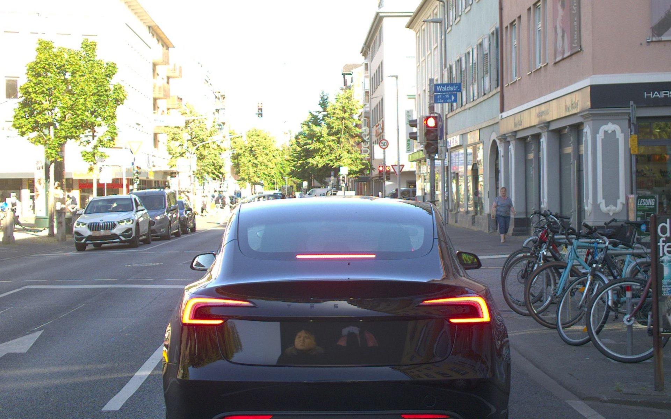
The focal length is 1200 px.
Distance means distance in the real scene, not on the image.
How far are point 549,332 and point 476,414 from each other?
680 centimetres

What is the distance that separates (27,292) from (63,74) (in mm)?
26231

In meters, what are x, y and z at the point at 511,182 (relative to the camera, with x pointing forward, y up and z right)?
(39.26, 0.76, 5.84)

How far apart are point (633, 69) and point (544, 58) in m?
7.42

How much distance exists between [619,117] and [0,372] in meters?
19.7

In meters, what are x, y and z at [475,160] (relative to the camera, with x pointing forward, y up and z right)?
(49.17, 1.84, 5.85)

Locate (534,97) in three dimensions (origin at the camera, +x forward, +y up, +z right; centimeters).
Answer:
(3593, 322, 603)

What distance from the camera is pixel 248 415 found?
5.74 metres

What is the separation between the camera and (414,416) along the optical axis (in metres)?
5.71

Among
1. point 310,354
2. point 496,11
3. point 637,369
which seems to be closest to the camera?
point 310,354

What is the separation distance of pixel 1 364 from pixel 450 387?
6050 millimetres

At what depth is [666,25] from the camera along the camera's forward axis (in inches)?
1054

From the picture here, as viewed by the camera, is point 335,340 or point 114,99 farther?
point 114,99

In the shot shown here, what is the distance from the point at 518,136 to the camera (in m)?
38.6

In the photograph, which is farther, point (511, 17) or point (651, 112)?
point (511, 17)

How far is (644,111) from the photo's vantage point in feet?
82.2

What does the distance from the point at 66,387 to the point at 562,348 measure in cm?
454

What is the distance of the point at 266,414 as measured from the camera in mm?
5710

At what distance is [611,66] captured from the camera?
2719 cm

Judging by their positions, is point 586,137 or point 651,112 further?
point 586,137

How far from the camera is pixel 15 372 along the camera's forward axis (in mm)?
10022

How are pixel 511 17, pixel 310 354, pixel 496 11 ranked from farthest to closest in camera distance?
1. pixel 496 11
2. pixel 511 17
3. pixel 310 354

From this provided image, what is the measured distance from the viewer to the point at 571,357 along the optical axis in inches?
419
